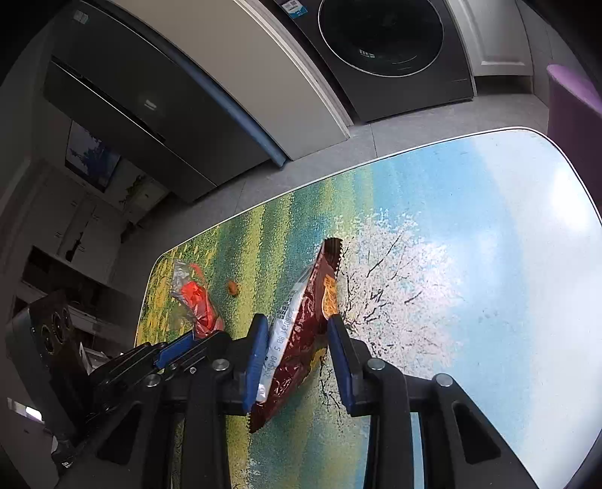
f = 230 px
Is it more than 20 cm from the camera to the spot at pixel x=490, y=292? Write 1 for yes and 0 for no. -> 0
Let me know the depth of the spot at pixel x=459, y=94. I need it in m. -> The spot at pixel x=459, y=94 sits about 0.614 m away.
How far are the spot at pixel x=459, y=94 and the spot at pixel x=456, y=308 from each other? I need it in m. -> Around 1.107 m, point to point.
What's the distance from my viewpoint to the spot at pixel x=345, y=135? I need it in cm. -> 93.3 cm.
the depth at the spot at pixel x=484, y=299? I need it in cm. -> Roughly 9.0 cm from the viewpoint.
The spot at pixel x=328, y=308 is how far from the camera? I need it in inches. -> About 4.8 in from the camera.
